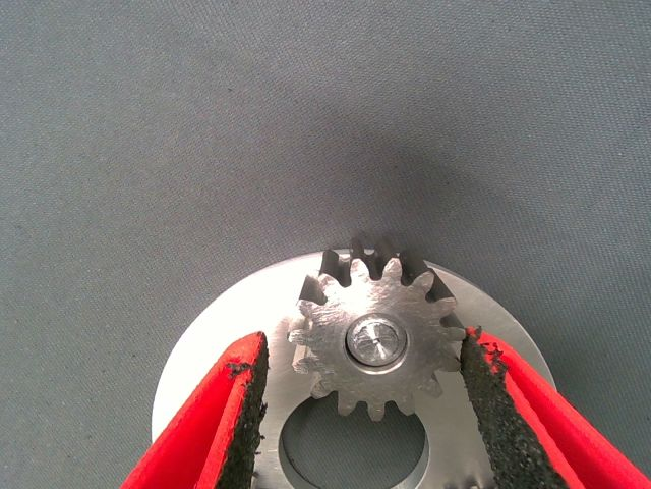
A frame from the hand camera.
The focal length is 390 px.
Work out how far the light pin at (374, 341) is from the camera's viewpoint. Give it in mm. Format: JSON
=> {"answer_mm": 92}
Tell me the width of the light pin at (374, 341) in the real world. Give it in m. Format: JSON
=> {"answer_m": 0.014}
